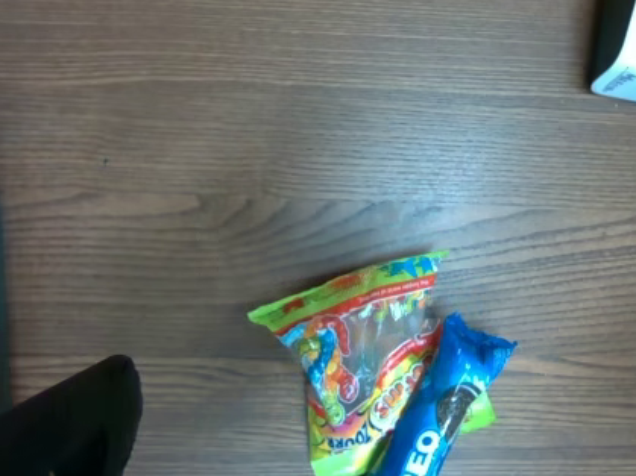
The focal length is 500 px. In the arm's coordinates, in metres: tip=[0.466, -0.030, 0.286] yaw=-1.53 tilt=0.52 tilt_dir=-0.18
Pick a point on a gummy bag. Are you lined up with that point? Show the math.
Gummy bag: at (355, 328)
Spot straight below the gripper: (343, 277)
Gap right in the picture ≈ 0.008 m
Gap up in the picture ≈ -0.033 m
Picture right, in the arm's axes = (cos(yaw), sin(yaw)) = (cos(-1.53), sin(-1.53)) = (0.041, -0.999)
Picture up, in the arm's axes = (-sin(yaw), cos(yaw)) = (0.999, 0.041)
Move = gap right × picture right + gap up × picture up = 0.008 × (0.041, -0.999) + (-0.033) × (0.999, 0.041) = (-0.033, -0.009) m
New position = tip + move = (0.466, -0.030) + (-0.033, -0.009) = (0.433, -0.039) m
Distance to move = √((-0.033)² + (-0.009)²) = 0.034 m
Lined up (within 0.02 m)? 0.034 ≥ 0.02, so no
